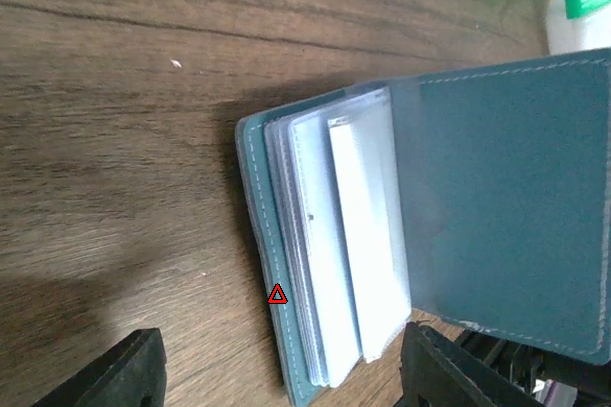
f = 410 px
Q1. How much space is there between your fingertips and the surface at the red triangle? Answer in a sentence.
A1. I estimate 3.4 cm.

